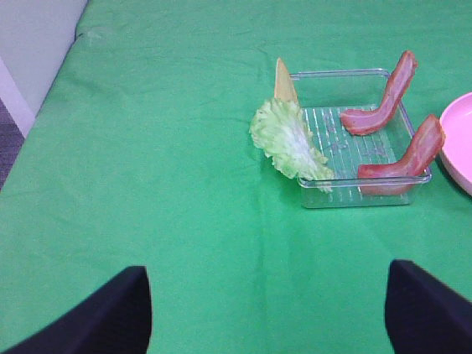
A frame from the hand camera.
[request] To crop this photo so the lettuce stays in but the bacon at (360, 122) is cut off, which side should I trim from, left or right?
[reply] Right
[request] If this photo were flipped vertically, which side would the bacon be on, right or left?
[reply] Right
